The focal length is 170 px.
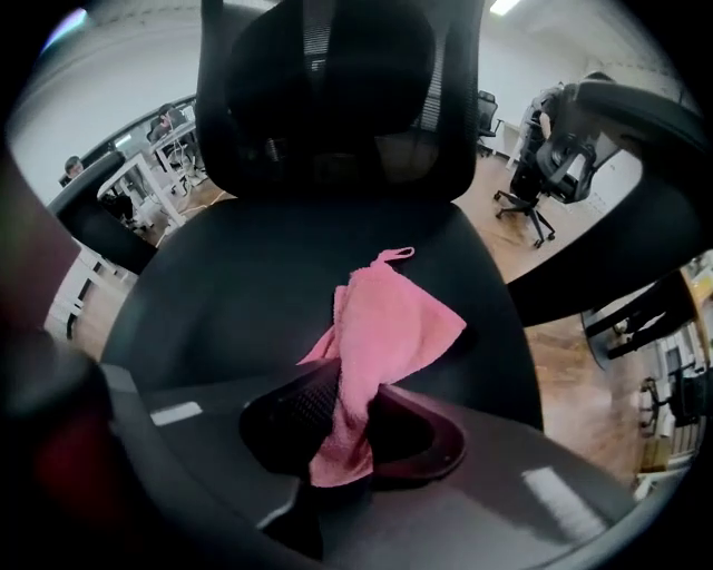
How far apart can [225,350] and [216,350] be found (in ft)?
0.034

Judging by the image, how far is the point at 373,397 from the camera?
8.9 cm

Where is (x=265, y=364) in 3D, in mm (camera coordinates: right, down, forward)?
(-66, 57, 104)

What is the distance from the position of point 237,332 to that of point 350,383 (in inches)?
3.83

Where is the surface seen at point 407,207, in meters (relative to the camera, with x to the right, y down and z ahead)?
(0.065, -0.102, 0.207)

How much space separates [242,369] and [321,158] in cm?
27.9

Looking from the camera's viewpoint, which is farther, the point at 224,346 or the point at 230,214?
the point at 230,214

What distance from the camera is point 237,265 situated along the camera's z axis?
15.7 centimetres

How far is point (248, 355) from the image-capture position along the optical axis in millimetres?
107

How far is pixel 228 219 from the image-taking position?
8.30 inches

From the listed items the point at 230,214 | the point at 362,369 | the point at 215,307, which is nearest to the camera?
the point at 362,369

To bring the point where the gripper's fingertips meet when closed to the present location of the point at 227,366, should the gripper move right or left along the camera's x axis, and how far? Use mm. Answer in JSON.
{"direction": "left", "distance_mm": 93}

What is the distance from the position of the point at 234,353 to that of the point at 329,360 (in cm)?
7.9

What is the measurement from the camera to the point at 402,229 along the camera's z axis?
0.180 metres

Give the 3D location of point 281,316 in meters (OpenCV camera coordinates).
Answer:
(-0.060, 0.025, 0.123)

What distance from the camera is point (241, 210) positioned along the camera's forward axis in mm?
224

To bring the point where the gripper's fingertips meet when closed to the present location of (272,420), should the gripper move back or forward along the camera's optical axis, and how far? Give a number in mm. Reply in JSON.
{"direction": "back", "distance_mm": 60}

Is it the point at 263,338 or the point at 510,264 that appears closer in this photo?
the point at 263,338

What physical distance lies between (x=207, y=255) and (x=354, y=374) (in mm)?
222

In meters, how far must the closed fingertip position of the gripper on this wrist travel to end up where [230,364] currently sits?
0.092

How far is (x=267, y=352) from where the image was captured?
0.108m

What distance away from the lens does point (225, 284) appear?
0.471ft

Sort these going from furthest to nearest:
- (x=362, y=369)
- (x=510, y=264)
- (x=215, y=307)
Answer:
1. (x=510, y=264)
2. (x=215, y=307)
3. (x=362, y=369)

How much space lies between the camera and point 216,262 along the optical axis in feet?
0.531

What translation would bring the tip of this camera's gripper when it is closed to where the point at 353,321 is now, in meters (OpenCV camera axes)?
(0.004, -0.028, 0.005)

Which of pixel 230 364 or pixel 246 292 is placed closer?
pixel 230 364
